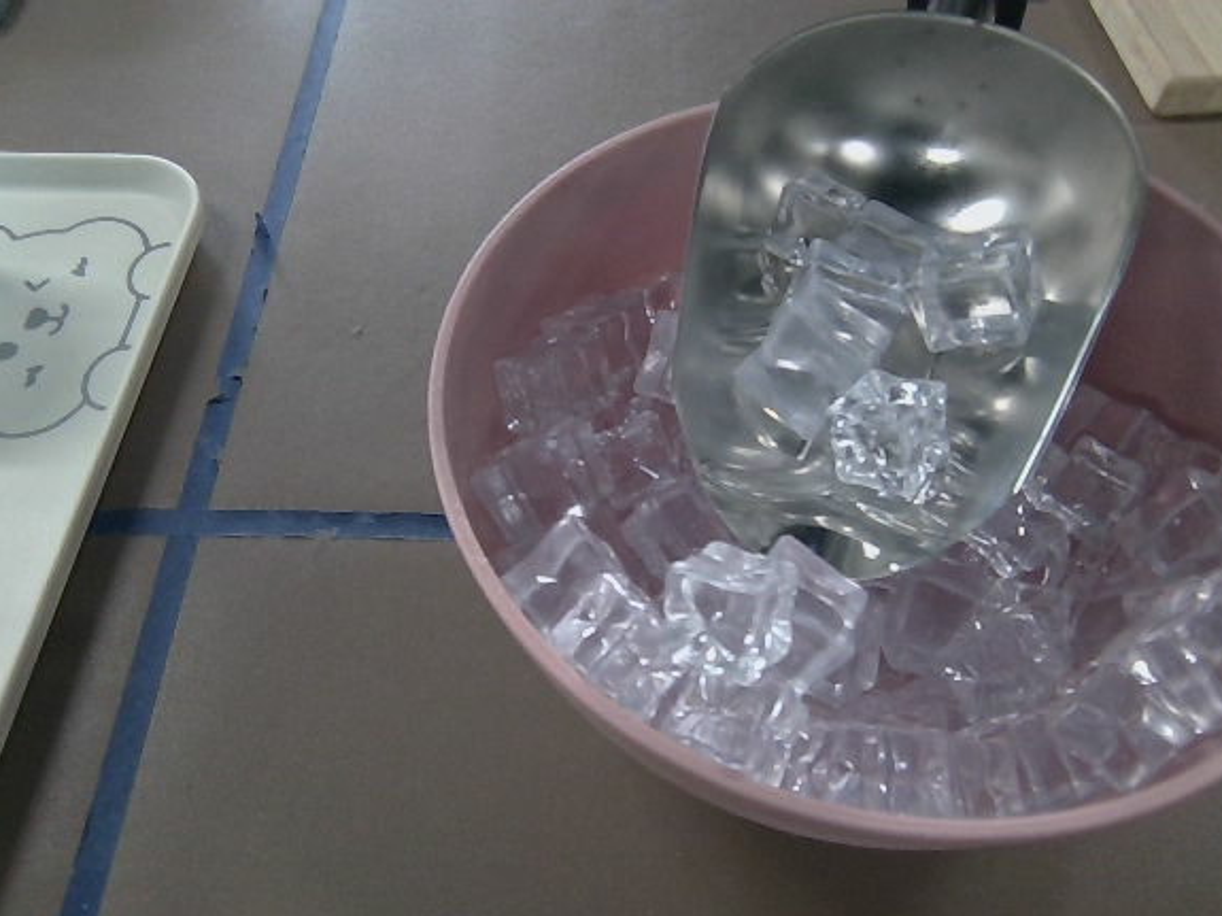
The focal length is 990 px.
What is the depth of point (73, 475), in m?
0.320
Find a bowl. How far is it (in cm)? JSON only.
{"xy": [1191, 345], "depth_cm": 25.7}
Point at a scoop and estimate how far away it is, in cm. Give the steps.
Pixel: (959, 122)
Edge pixels: (691, 233), (1089, 349)
Apparent size = sqrt((1089 - 691)^2 + (349 - 233)^2) = 415 px
Actual size: about 10.0 cm
Distance = focal length * actual size / apparent size = 990 * 10.0 / 415 = 23.9 cm
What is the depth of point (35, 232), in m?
0.379
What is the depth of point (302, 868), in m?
0.257
